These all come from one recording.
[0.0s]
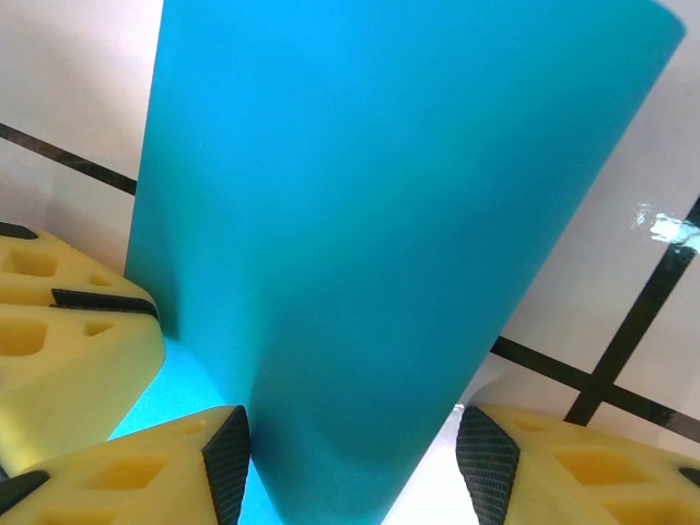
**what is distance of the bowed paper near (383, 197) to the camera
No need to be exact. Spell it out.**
Eight centimetres.

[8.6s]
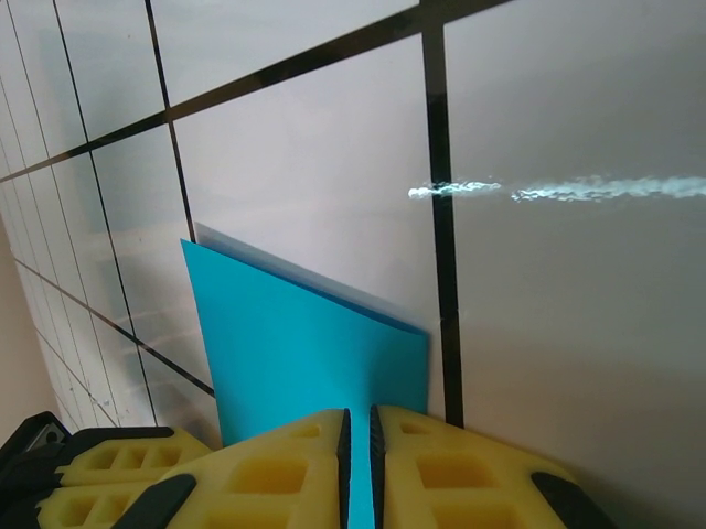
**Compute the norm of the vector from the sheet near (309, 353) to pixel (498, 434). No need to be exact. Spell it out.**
Five centimetres.

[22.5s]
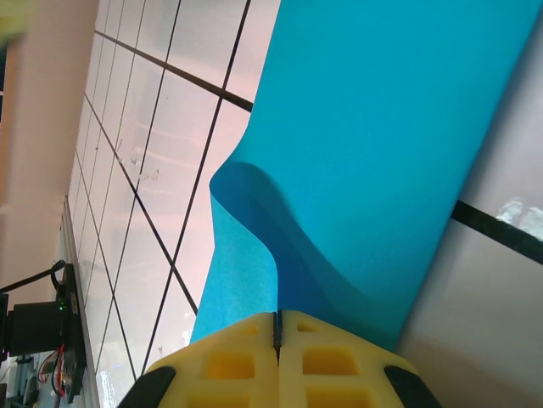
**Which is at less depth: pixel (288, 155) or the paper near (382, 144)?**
The paper near (382, 144).

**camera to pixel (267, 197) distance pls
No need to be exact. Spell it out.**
Twelve centimetres.

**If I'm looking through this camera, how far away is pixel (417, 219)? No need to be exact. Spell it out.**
Eight centimetres.

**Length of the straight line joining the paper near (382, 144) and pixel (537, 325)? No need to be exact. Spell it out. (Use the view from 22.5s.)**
Five centimetres.

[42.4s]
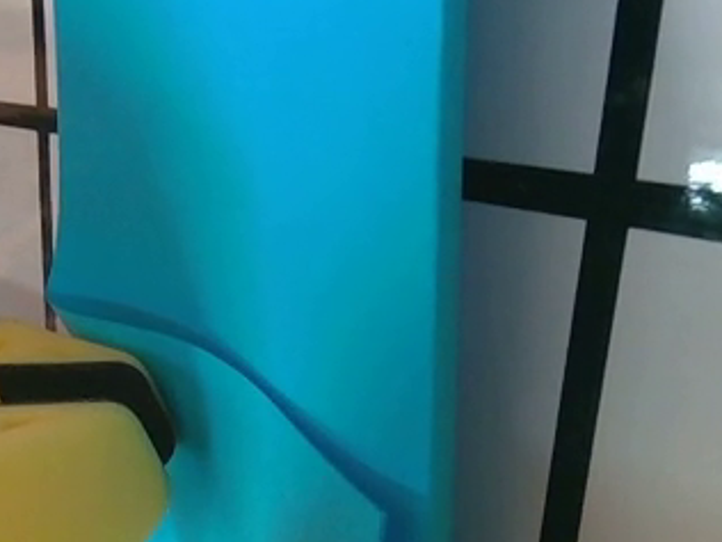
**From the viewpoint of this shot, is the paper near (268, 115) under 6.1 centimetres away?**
No.

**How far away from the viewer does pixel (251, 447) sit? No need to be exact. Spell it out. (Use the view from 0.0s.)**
Ten centimetres.

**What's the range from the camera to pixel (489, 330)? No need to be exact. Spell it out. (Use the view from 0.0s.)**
Eight centimetres.

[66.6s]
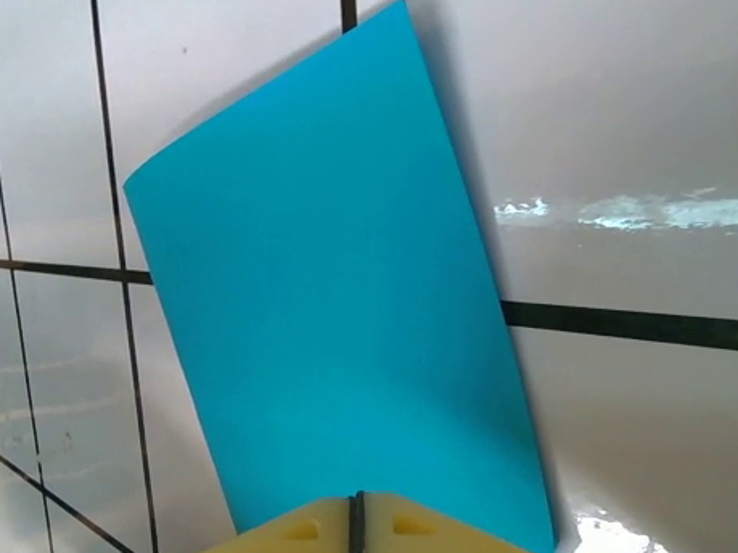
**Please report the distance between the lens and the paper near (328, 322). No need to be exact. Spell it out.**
Thirteen centimetres.

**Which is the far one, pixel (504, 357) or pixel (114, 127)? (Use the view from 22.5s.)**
Pixel (114, 127).

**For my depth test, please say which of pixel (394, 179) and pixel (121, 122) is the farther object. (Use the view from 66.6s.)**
Pixel (121, 122).

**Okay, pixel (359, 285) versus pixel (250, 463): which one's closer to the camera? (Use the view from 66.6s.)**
Pixel (359, 285).

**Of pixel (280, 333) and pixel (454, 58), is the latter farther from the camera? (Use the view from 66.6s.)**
No.

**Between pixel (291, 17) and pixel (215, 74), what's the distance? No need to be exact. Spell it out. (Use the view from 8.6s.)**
Three centimetres.

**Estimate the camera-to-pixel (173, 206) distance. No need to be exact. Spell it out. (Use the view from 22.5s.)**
Twenty centimetres.

